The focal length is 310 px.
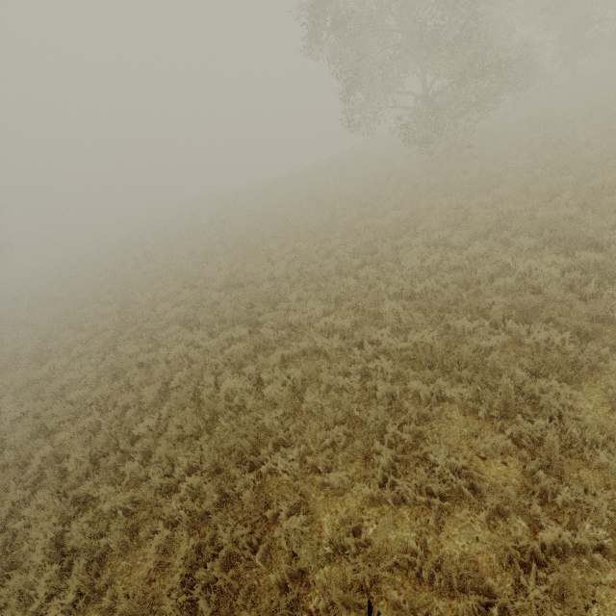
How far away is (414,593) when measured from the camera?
3.55 metres

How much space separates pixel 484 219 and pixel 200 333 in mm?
9617

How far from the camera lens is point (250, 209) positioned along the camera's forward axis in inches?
938

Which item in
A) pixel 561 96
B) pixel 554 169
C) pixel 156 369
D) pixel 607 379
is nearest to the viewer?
pixel 607 379

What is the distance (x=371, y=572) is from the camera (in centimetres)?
351

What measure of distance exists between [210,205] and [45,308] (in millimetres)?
19362

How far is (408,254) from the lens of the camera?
9.66 meters

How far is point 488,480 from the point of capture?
152 inches

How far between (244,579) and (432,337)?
16.7 feet

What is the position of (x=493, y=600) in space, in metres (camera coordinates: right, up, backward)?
(1.86, -2.92, -3.08)

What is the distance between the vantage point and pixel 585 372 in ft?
16.3

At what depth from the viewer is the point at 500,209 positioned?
9.69 meters

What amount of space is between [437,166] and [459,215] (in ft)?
23.1

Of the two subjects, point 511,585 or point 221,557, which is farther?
point 221,557

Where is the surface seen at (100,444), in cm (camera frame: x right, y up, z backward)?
(-460, -302, -683)

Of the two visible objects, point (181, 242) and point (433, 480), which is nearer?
point (433, 480)

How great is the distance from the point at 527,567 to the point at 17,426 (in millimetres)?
11333

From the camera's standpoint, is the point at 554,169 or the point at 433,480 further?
the point at 554,169

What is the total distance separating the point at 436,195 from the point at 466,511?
12.1 meters

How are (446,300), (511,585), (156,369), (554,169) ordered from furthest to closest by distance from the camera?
(554,169)
(156,369)
(446,300)
(511,585)

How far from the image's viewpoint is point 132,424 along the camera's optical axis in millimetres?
7082

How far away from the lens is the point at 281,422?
6270mm
